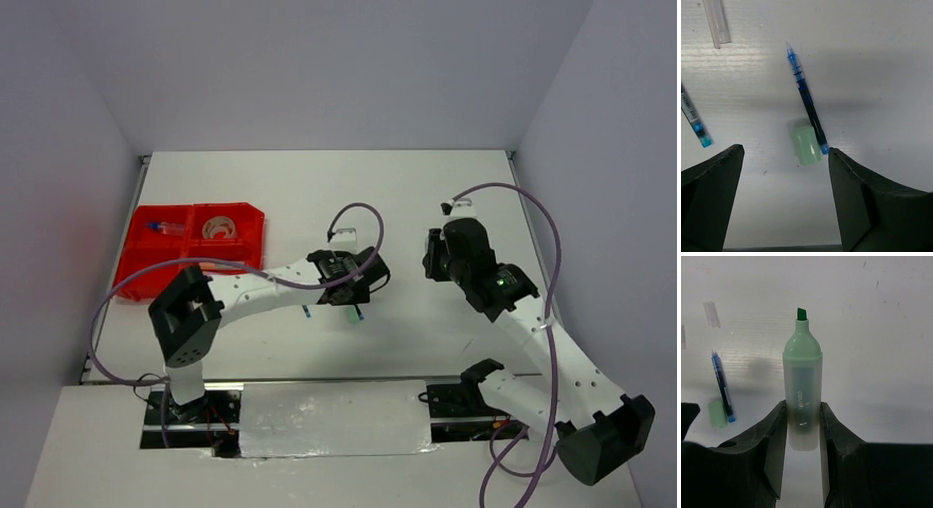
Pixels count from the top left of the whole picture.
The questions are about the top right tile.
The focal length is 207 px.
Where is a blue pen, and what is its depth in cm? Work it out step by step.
Position in the image: (806, 100)
Edges: (788, 44), (825, 154)
Size in pixels = sqrt((825 - 788)^2 + (154 - 44)^2) = 116 px
Physical size: about 12.0 cm
Distance = focal length * physical size / size in pixels = 207 * 12.0 / 116 = 21.4 cm
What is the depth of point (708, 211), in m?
0.092
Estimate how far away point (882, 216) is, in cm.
5.9
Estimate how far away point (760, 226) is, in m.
0.256
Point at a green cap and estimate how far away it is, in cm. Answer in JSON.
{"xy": [806, 145], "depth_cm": 21.4}
